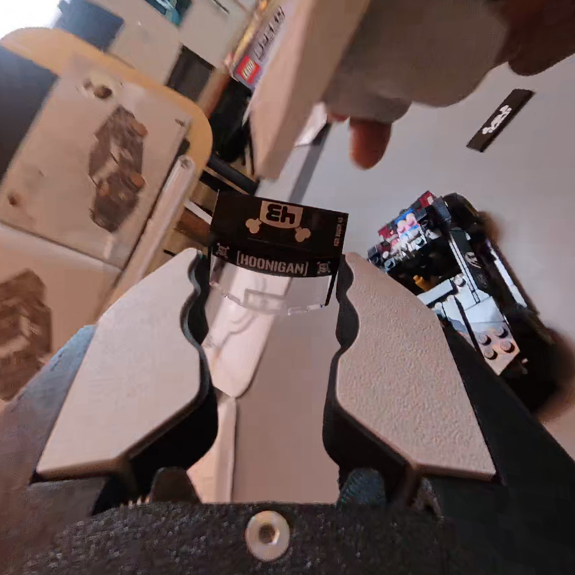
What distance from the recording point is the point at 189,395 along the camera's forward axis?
7.2 centimetres

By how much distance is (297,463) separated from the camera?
29.2 cm

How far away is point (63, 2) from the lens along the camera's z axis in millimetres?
508

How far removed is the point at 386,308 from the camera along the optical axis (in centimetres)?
9.8

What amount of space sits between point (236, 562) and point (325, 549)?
0.038 feet

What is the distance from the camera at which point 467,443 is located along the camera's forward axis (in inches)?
2.63

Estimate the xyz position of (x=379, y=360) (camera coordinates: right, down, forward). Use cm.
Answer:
(2.0, 1.6, 8.3)

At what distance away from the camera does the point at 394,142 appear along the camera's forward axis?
0.378 m

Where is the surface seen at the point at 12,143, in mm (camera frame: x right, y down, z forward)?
(-267, -139, 345)

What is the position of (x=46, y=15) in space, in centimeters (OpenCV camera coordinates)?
(-33.3, -37.5, 49.1)

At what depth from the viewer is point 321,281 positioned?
0.460 feet

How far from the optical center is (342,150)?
462 millimetres

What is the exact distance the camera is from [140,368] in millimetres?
78

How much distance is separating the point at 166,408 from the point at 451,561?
5.0 cm
